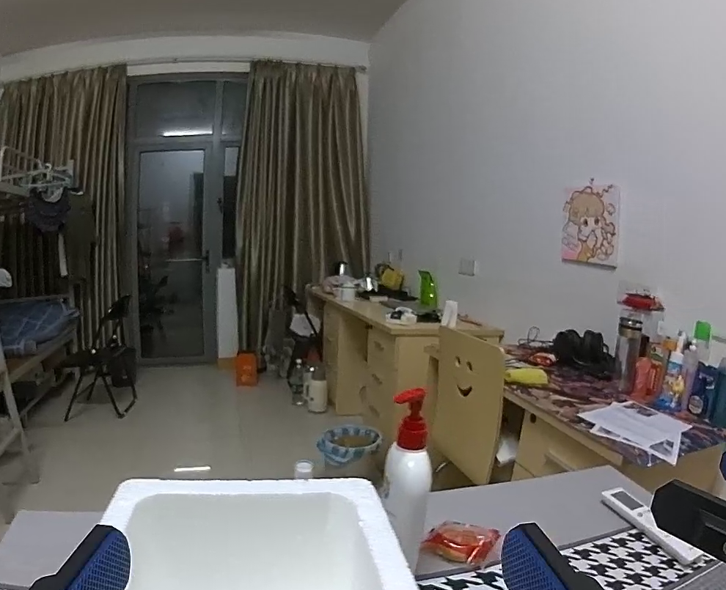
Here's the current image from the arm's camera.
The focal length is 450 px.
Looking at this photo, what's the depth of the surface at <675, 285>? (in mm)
1191 mm
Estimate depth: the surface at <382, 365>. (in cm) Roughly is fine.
206 cm
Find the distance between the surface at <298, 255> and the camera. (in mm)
3863 mm
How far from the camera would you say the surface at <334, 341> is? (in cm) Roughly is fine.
282 cm
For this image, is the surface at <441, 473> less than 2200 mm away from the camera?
yes
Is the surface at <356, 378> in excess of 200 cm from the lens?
yes
